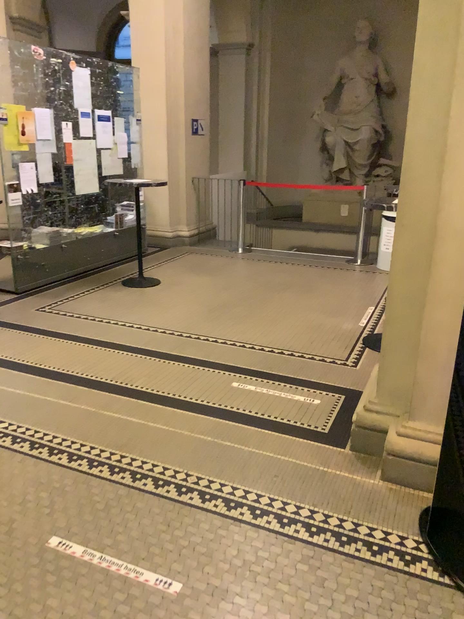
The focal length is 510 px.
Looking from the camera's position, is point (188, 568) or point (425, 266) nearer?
point (188, 568)

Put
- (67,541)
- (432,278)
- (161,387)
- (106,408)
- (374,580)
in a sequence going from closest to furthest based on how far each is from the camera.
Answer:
(374,580) → (67,541) → (432,278) → (106,408) → (161,387)

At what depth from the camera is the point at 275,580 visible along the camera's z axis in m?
1.88

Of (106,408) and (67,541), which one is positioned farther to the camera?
(106,408)

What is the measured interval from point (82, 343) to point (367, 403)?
2303 millimetres

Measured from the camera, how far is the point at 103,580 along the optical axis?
1.86 meters

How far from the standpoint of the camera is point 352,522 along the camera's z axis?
7.04 feet

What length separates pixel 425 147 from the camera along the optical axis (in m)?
2.23

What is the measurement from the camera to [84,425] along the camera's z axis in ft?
9.37

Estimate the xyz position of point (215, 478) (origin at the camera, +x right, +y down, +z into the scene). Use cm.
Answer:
(-8, 83, 242)

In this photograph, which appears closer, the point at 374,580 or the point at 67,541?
the point at 374,580

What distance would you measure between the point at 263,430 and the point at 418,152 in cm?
161

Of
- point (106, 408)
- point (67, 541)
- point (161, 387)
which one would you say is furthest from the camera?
point (161, 387)

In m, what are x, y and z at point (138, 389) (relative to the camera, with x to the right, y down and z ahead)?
(-0.59, 0.55, 3.28)

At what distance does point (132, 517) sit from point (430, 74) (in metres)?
2.24

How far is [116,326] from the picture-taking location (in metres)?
4.36

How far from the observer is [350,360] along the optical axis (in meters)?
3.71

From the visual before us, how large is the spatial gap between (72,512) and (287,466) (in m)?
1.01

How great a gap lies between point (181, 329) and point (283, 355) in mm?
957

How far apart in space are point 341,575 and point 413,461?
690 mm

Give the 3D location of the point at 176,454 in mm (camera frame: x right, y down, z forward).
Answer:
(-277, 771, 2613)

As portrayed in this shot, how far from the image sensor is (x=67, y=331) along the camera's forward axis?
4.24 meters

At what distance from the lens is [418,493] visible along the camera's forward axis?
2.33 meters
